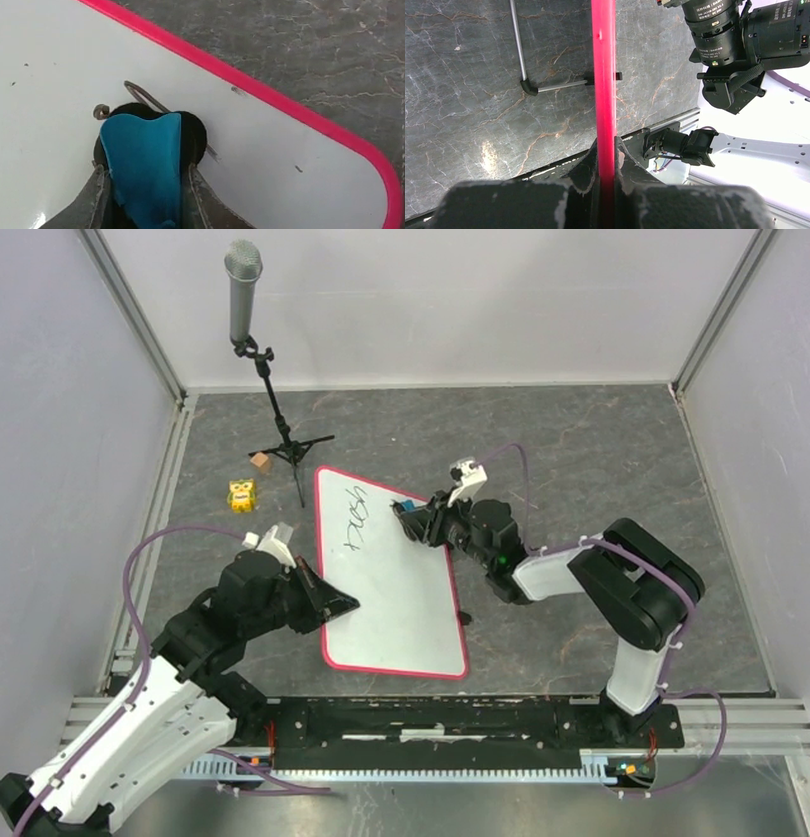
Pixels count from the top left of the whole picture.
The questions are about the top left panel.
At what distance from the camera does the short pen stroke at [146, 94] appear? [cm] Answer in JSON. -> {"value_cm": 16.1}
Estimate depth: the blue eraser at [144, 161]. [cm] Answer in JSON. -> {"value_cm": 13.4}
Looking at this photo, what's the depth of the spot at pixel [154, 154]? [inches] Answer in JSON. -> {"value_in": 5.3}
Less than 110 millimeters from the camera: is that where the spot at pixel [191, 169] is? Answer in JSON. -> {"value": false}
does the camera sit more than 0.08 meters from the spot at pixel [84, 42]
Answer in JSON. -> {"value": true}
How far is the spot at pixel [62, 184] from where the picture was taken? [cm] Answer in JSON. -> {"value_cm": 14.9}
